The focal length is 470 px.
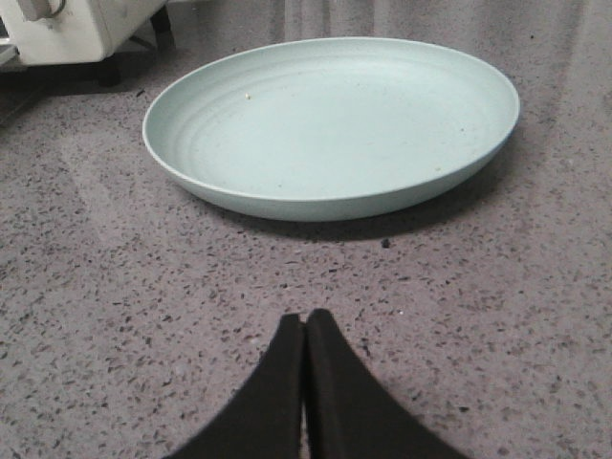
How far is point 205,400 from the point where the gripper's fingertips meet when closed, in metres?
0.055

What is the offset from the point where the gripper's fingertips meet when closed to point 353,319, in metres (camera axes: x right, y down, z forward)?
(0.015, 0.005, 0.055)

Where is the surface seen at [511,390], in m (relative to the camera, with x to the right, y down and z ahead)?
(0.062, 0.053, 0.146)

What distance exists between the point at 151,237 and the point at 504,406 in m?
0.161

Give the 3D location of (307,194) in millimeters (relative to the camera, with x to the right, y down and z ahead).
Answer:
(-1, -12, 233)

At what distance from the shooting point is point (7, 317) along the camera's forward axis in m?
0.186

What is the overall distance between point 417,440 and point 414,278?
0.125 meters

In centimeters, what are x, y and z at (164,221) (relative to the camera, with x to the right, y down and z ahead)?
(-7.1, 0.1, 22.9)

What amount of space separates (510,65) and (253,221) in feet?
0.814

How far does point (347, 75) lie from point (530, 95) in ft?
0.405

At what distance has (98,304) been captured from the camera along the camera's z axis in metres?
0.188

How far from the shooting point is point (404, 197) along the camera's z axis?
19.2cm

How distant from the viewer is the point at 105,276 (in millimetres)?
200

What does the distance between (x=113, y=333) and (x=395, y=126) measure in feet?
0.622

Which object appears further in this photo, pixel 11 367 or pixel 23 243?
pixel 23 243

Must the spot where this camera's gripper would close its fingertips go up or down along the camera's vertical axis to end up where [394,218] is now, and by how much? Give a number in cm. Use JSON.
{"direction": "up", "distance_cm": 3.2}

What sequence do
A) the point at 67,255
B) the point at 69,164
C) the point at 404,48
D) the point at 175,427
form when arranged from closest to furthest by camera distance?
the point at 175,427 < the point at 67,255 < the point at 69,164 < the point at 404,48

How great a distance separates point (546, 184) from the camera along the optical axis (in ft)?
0.754

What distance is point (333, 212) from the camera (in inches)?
7.58

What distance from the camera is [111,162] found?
0.921ft

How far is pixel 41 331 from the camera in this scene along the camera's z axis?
179 millimetres

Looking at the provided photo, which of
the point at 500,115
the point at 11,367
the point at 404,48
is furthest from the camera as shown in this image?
the point at 404,48

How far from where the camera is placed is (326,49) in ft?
1.135

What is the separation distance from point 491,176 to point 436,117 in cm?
6.4

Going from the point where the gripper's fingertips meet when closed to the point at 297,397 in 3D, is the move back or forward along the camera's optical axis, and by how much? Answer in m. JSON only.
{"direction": "back", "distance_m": 0.040}
